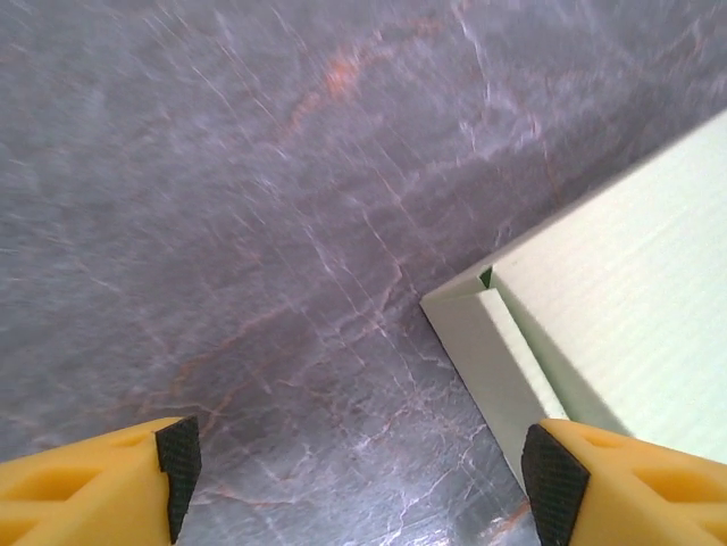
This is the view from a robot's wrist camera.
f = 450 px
Query: Straight-line distance, point (299, 173) to point (111, 466)?
Options: 107 millimetres | 174 millimetres | 66 millimetres
Result: 107 millimetres
Query: Depth reading at point (19, 370)?
Options: 66 millimetres | 121 millimetres
Result: 121 millimetres
Query: So how far away from us is point (299, 173) in this picture?
Options: 287 millimetres | 153 millimetres | 539 millimetres | 82 millimetres
Result: 153 millimetres
Query: Depth to point (111, 466), please.
Options: 41 millimetres | 117 millimetres | 69 millimetres | 25 millimetres
Result: 69 millimetres
Query: Let me check the distance from point (39, 398) to point (180, 436).
Options: 33 millimetres | 63 millimetres
Result: 63 millimetres
Query: How far does point (327, 471) lie from the point of view of this shot?
Options: 235 millimetres | 140 millimetres | 83 millimetres | 50 millimetres
Result: 140 millimetres
Query: What is the distance between the camera and point (173, 276)?
Options: 250 millimetres | 136 millimetres | 74 millimetres
Result: 136 millimetres
Query: So how far away from us is point (180, 436) in this picture?
Options: 86 millimetres | 269 millimetres | 476 millimetres | 152 millimetres
Result: 86 millimetres
